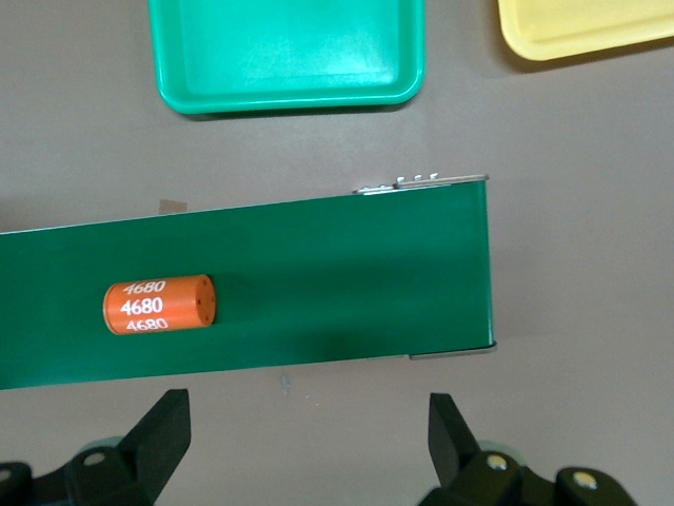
To tow the green tray at x=233, y=55 toward the nearer side edge of the picture, do you pull it right?
Answer:
no
Would taping a card over the right half of the image leave the yellow tray at x=541, y=28 mostly uncovered?
Answer:
no
